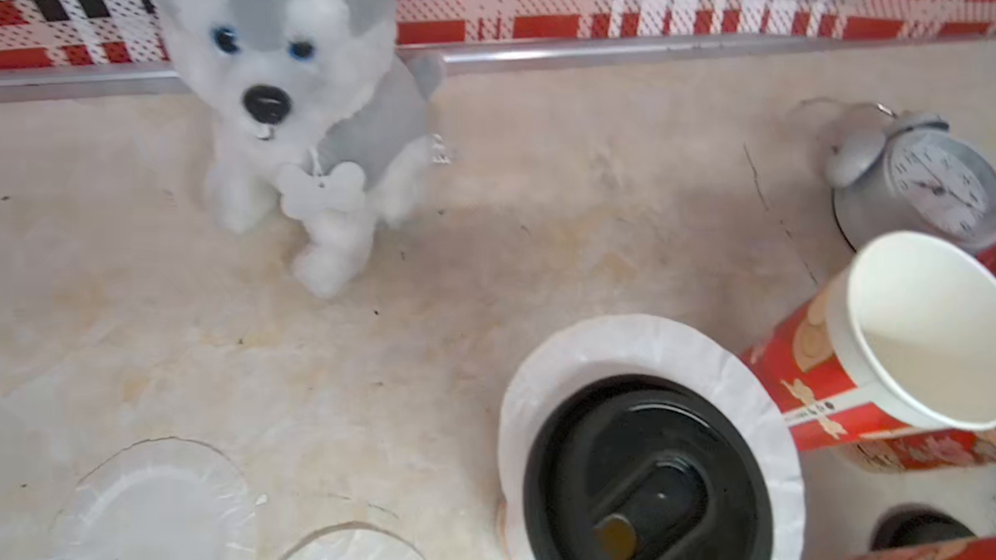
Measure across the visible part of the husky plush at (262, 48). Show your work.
True span ≈ 11.3 cm
Edges: (174, 66), (397, 22)
Apparent span = √((397 − 174)² + (66 − 22)²) = 227 px
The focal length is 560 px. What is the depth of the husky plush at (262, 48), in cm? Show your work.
Distance = focal length × true span / apparent span = 560 × 11.3 / 227 = 27.9 cm
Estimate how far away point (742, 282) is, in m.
0.45
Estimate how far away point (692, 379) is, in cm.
22.9
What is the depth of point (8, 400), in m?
0.36
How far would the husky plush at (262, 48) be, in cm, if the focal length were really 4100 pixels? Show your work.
Distance = focal length × true span / apparent span = 4100 × 11.3 / 227 = 204.1 cm
